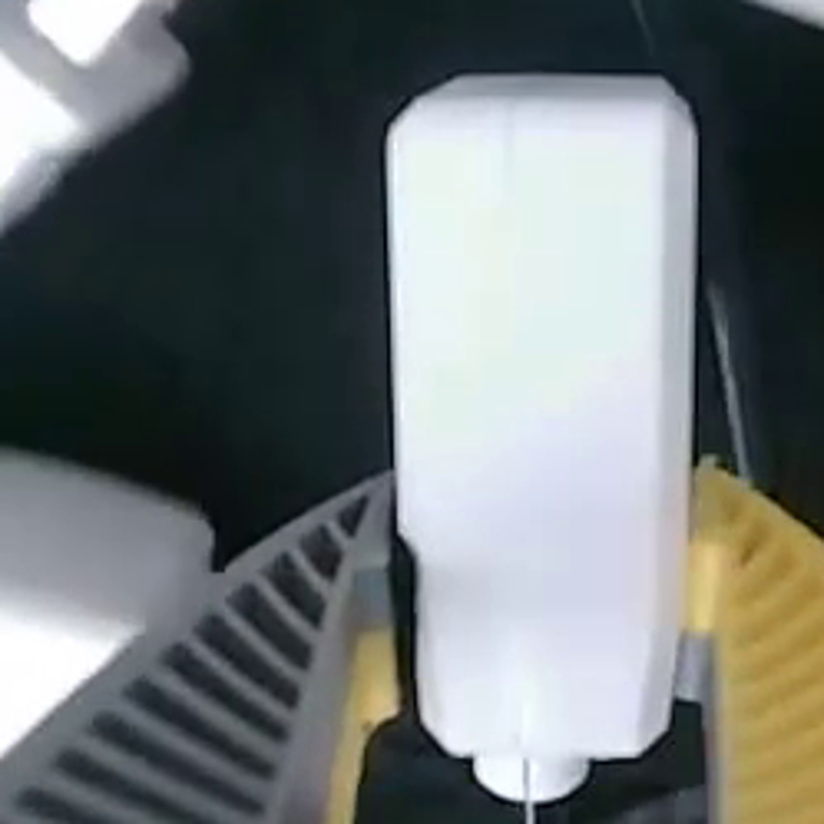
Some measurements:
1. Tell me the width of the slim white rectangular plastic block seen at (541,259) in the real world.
23 millimeters
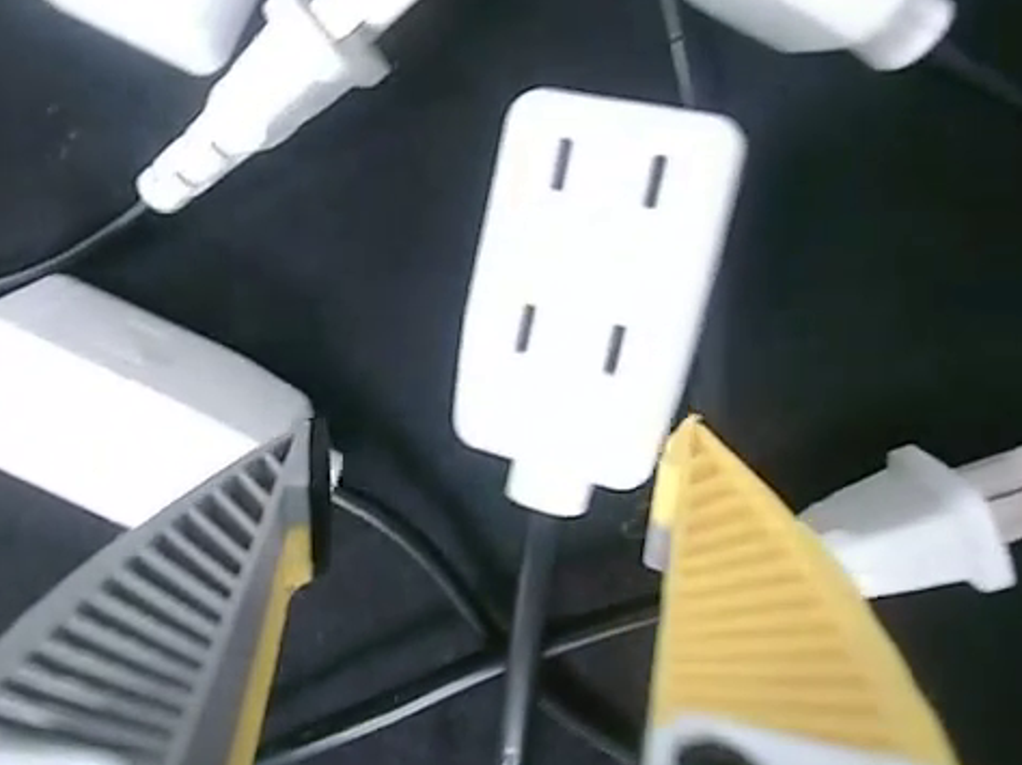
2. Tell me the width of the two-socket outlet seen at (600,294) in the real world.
30 millimeters
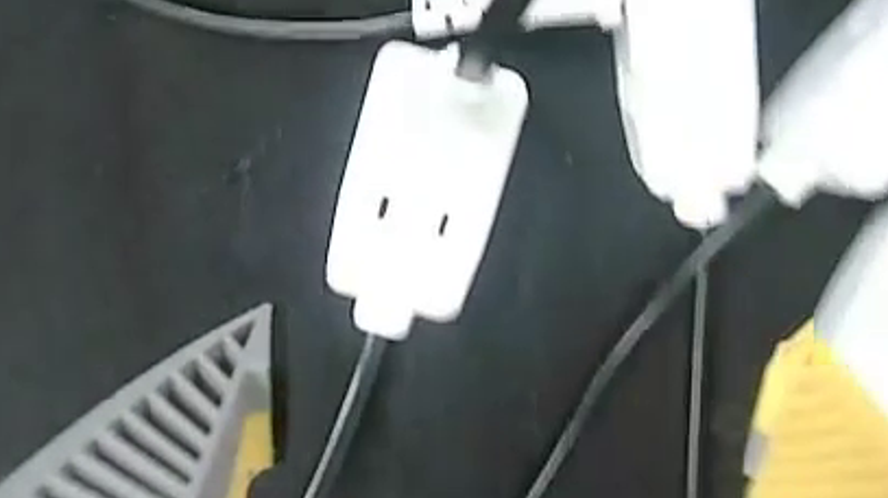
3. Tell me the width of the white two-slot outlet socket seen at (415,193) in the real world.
29 millimeters
